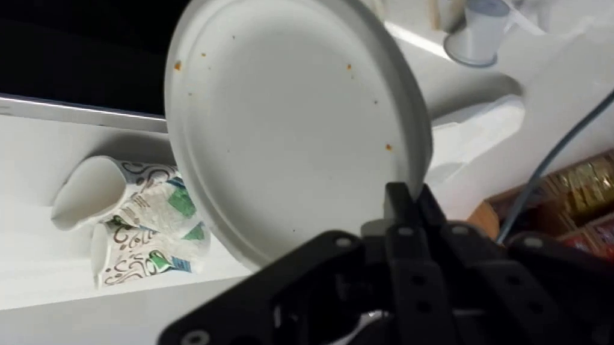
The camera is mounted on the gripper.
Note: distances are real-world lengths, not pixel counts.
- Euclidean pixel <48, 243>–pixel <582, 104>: 0.75 m
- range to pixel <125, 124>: 0.35 m
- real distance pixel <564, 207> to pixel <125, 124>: 0.93 m
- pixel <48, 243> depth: 0.47 m
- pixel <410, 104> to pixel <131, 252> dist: 0.39 m
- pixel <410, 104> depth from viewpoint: 0.15 m
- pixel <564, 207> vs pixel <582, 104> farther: Pixel <564, 207>
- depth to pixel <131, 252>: 0.46 m
